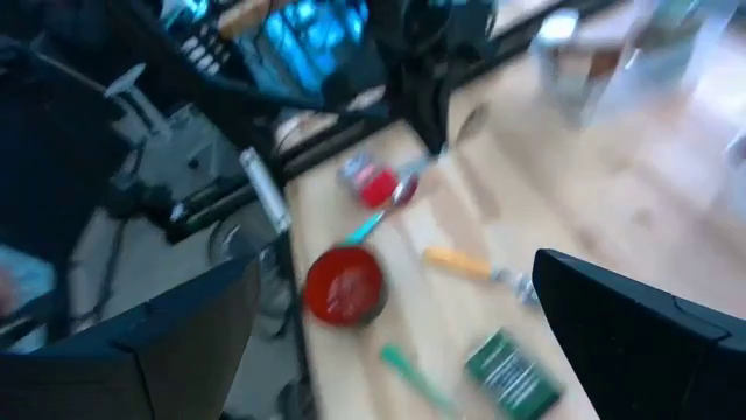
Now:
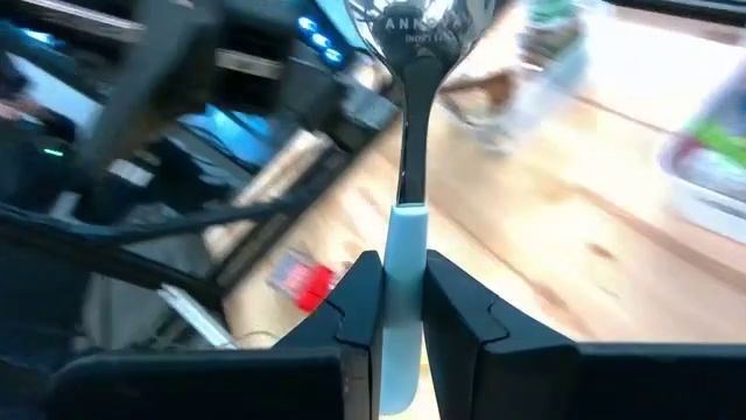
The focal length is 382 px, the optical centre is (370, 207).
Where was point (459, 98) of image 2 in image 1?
[566, 63]
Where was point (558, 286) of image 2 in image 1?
[599, 236]
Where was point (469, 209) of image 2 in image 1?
[537, 161]
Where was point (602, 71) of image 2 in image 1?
[698, 77]
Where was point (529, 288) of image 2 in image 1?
[572, 232]
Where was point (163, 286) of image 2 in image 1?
[250, 148]
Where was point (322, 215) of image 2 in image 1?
[397, 136]
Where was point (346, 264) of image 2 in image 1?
[411, 179]
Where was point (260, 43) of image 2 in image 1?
out of view
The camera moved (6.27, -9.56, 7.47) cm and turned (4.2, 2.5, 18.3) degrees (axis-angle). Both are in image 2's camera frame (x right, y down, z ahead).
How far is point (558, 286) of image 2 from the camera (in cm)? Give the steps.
Same point in image 1: (599, 236)
Lens distortion: small
With the camera's turn undone = (599, 236) rotated by (-4.2, -2.5, -18.3) degrees = (579, 193)
Parallax in y = 193 - 286 = -93 px
Pixels from centre = 193 - 207 = -14 px
Depth = (focal length × move down - pixels from centre × move ahead) / parallax = (382 × (-9.56) - (-14) × 7.47) / (-93) = (-3651.92 - (-104.58)) / (-93) = -3547.34 / (-93) = 38.1 cm
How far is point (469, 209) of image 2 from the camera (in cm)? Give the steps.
Same point in image 1: (537, 161)
Lens distortion: small
With the camera's turn undone = (537, 161) rotated by (-4.2, -2.5, -18.3) degrees = (498, 143)
Parallax in y = 143 - 209 = -66 px
Pixels from centre = 143 - 207 = -64 px
Depth = (focal length × move down - pixels from centre × move ahead) / parallax = (382 × (-9.56) - (-64) × 7.47) / (-66) = (-3651.92 - (-478.08)) / (-66) = -3173.84 / (-66) = 48.1 cm
